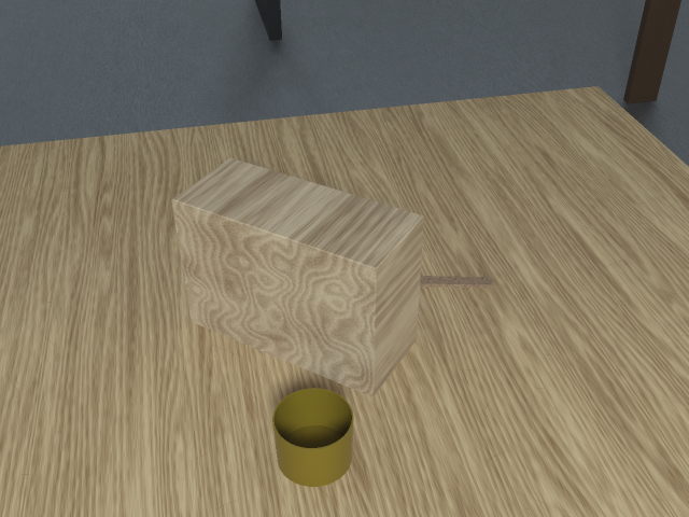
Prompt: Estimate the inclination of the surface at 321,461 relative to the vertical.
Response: 1°

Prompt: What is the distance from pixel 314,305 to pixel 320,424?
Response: 90 millimeters

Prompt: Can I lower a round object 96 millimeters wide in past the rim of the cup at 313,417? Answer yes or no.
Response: no

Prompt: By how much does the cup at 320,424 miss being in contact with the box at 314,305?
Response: 43 millimeters

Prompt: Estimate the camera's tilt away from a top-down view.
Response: 53°

